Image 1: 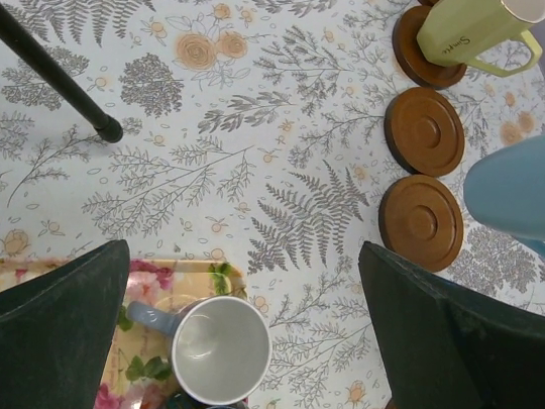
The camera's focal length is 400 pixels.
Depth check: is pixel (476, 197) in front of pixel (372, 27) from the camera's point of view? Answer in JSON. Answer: {"answer": true}
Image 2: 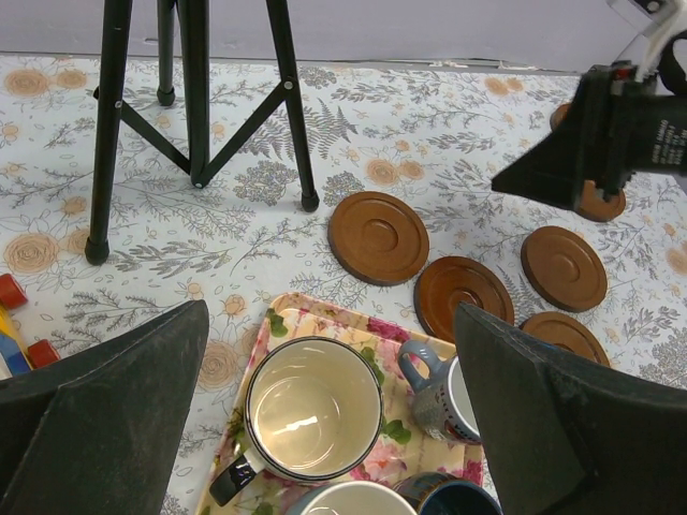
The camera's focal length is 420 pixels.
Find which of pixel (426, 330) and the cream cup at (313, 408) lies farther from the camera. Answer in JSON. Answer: {"answer": "pixel (426, 330)"}
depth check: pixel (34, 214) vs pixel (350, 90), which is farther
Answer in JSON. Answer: {"answer": "pixel (350, 90)"}
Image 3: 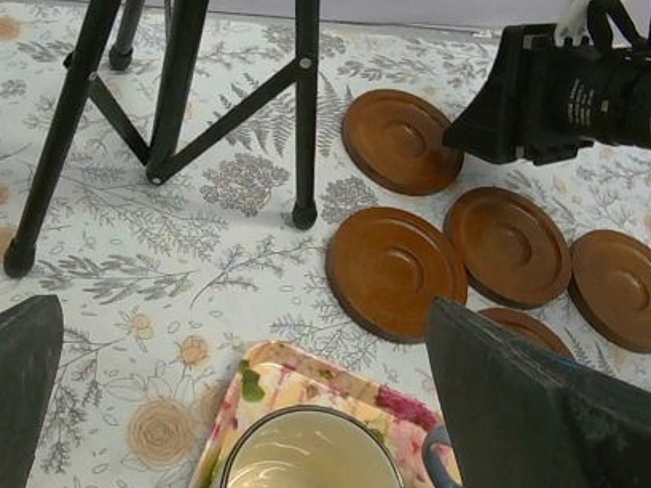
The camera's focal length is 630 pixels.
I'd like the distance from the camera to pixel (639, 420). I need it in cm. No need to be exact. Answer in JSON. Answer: {"answer_cm": 8}
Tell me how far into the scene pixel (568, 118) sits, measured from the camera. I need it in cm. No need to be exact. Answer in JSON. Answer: {"answer_cm": 45}
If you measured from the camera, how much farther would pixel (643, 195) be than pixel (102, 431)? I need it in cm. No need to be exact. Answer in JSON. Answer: {"answer_cm": 28}
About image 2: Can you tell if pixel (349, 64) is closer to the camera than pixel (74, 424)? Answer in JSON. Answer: {"answer": false}
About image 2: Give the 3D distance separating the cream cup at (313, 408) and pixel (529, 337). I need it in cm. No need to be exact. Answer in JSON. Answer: {"answer_cm": 27}
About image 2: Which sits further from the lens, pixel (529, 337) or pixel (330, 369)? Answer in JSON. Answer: {"answer": "pixel (330, 369)"}
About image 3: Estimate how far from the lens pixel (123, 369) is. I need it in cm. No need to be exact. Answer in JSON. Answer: {"answer_cm": 37}
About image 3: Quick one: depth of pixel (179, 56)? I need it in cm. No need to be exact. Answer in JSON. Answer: {"answer_cm": 35}
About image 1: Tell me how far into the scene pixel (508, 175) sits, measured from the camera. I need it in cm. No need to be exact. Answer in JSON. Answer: {"answer_cm": 29}
